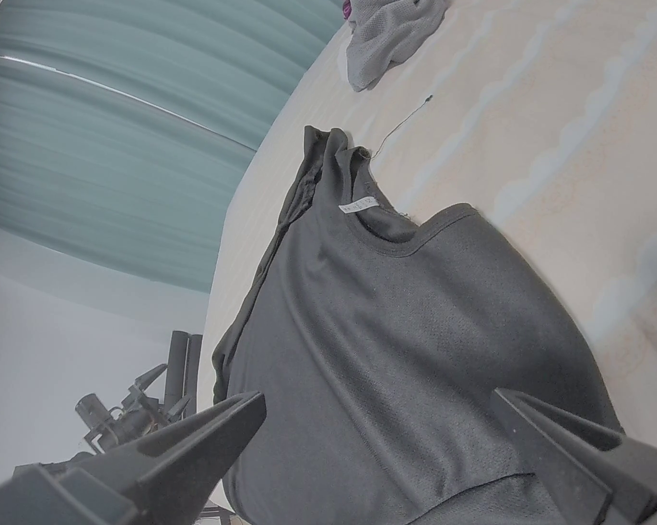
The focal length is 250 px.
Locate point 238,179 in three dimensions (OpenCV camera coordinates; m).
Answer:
(-0.667, -0.602, 1.755)

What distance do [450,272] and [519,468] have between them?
0.11 meters

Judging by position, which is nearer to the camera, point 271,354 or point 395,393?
point 395,393

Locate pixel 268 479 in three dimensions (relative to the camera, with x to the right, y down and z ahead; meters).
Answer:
(-0.086, 0.267, 0.246)

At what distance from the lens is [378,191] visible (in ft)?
0.73

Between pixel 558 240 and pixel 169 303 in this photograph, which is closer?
pixel 558 240

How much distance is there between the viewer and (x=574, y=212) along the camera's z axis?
83 mm

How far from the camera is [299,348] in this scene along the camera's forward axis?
0.25 m

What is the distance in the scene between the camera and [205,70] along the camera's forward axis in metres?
1.16

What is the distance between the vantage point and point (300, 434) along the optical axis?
0.698 ft

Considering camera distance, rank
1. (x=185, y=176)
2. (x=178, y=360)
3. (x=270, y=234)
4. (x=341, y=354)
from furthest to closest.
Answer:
(x=178, y=360)
(x=185, y=176)
(x=270, y=234)
(x=341, y=354)

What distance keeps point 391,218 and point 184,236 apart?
2.28 m

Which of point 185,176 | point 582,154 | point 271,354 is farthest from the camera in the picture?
point 185,176

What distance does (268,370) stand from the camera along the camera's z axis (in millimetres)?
304

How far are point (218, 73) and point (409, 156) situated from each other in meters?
1.57

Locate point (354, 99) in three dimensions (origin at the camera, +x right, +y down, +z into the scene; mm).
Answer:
(33, -263, 357)

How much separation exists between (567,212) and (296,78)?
63.70 inches

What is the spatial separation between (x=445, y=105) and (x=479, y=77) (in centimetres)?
4.0

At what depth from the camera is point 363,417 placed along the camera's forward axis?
0.15 meters

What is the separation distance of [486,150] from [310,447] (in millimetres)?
282

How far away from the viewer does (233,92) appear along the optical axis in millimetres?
1286

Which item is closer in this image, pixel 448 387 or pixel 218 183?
pixel 448 387

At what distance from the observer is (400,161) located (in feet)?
0.69
